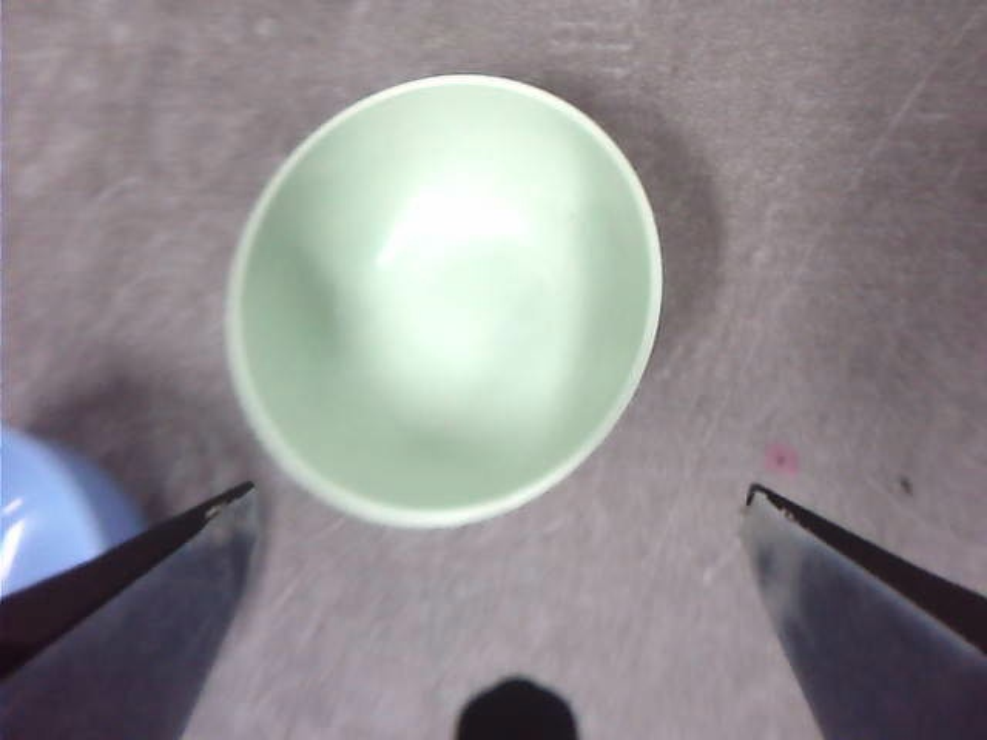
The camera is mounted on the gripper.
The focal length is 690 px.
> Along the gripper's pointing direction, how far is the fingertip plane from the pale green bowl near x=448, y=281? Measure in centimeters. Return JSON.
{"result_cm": 14.2}
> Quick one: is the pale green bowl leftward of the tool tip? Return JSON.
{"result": true}
